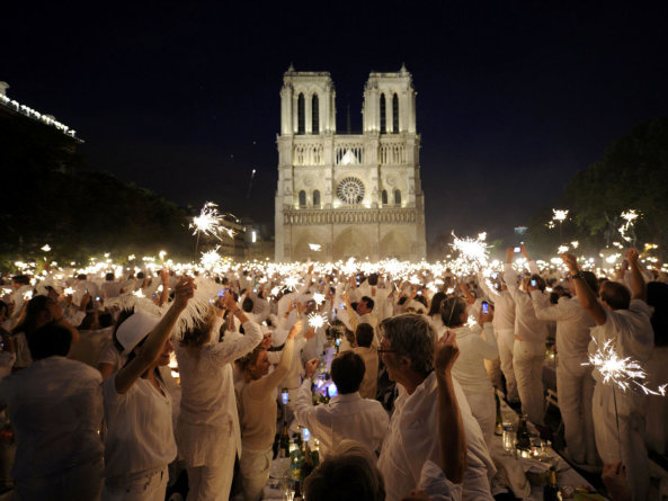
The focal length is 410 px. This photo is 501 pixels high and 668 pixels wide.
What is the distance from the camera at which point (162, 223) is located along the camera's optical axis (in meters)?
41.0

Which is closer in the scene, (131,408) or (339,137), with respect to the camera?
(131,408)

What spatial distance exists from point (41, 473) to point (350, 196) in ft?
180

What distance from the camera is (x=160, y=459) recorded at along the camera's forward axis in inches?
103

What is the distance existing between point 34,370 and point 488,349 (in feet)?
11.7

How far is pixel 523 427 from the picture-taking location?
3.88 metres

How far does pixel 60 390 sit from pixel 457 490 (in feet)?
7.97

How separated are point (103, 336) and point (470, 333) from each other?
447 centimetres

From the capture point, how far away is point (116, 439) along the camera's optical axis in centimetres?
252

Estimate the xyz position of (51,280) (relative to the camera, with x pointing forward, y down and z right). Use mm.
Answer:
(11956, 859, -8025)

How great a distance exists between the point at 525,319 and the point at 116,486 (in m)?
5.27

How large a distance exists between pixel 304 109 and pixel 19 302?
2111 inches

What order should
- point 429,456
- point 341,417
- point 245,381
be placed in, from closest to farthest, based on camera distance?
1. point 429,456
2. point 341,417
3. point 245,381

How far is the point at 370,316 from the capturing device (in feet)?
20.8

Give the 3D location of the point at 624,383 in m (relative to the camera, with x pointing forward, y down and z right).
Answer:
(3.43, 1.15, 2.51)

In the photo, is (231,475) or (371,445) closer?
(371,445)

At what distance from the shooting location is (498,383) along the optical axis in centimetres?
727

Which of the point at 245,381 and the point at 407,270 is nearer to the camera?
the point at 245,381

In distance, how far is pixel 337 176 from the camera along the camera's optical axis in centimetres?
5630

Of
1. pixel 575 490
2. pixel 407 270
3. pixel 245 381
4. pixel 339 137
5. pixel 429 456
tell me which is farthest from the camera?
pixel 339 137

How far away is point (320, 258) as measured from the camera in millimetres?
53741

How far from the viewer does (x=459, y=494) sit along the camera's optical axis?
148 centimetres

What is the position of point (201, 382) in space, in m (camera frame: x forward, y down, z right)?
(3.04, 0.97, -0.97)
